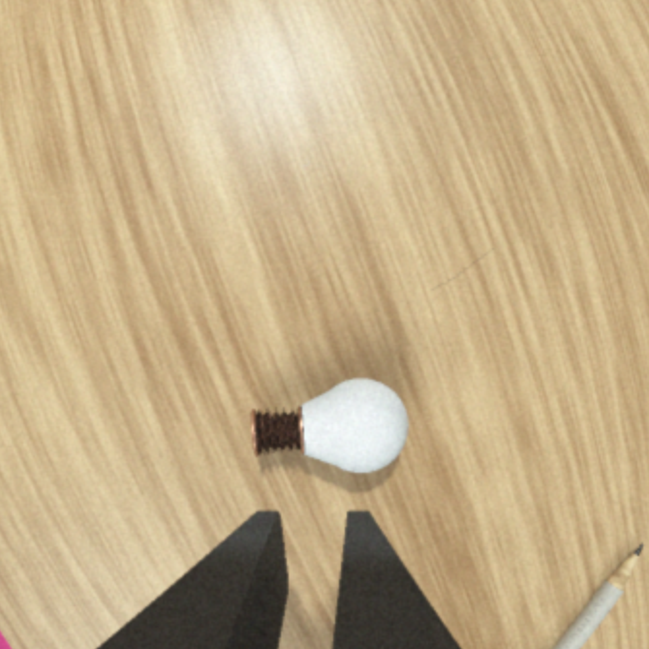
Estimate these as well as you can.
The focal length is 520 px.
What tool-frame translation puts the tip on the pen located at [570, 640]?
1: right: 8.7cm, down: 10.3cm and forward: 7.4cm 2: left: 8.7cm, up: 10.3cm and forward: 7.4cm 3: left: 8.7cm, down: 10.3cm and forward: 7.4cm 4: right: 8.7cm, up: 10.3cm and forward: 7.4cm
1
Is the spot at [115, 413] positioned to the left or right of the gripper in this frame?
1: right 2: left
2
Is 10cm more than the distance from the fingertips to the bulb located at [339, 427]?
1: Yes 2: No
1
Distance the end effector must still advance to draw level with the spot at [115, 413]?
1: 6.9cm 2: 2.9cm 3: 4.5cm 4: 1.9cm
1
